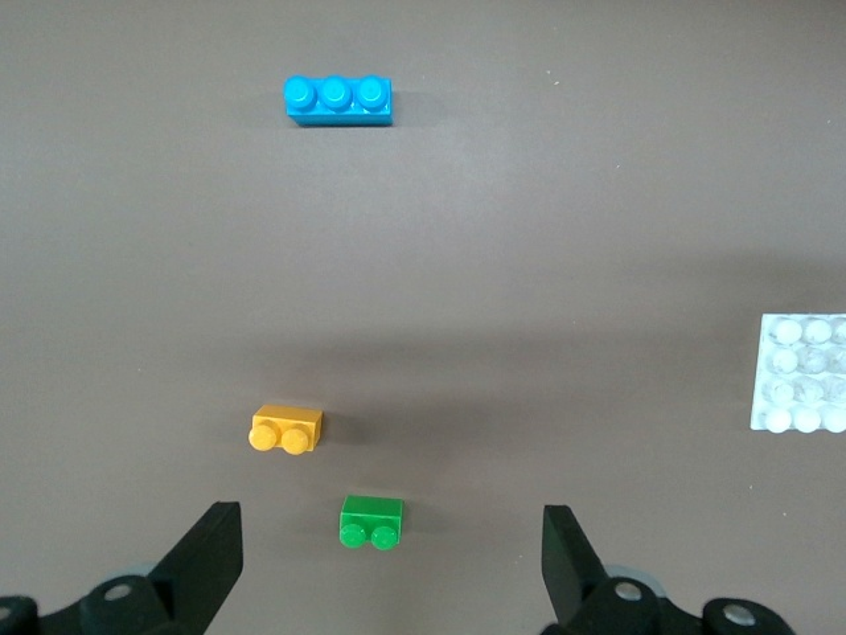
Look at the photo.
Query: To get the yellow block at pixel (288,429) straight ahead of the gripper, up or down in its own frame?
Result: Down
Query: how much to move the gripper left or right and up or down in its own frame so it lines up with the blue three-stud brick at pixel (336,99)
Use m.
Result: Left 0.069 meters / up 0.230 meters
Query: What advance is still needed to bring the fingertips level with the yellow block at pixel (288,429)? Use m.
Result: 0.331 meters
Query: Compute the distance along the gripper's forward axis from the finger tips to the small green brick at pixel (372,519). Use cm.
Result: 34.6 centimeters
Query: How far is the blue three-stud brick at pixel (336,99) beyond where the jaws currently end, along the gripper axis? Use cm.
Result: 29.8 centimeters
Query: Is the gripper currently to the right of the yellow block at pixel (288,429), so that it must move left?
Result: Yes
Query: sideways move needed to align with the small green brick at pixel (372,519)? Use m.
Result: Left 0.047 meters
